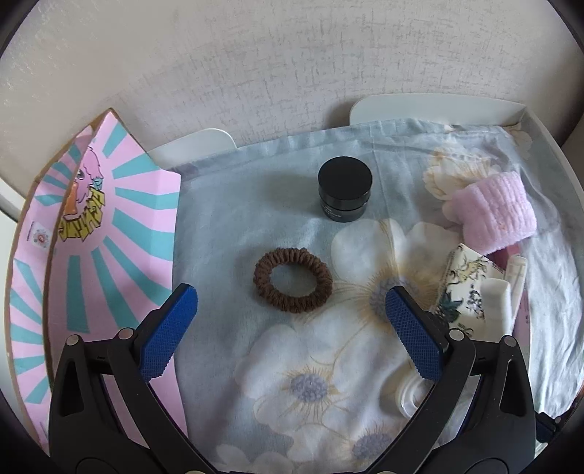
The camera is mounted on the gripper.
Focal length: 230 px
I'd like the distance from the camera to the surface at (365,186). Measure in cm. Round it. 13
is the surface at (345,303) more distant from the lens than the surface at (162,170)
(yes/no) No
7 cm — is the surface at (168,119) closer than that to the camera? (yes/no) No
What distance separates the surface at (429,384) from the camera, in cm? Round it. 9
What's the distance to the surface at (380,306) from the camera position, in cm? Round it. 12
So how far is the surface at (162,170) from the surface at (380,306), in cm? Round it. 20
Guess how far the surface at (306,150) is from the lens. Measure in cm. Round it. 18
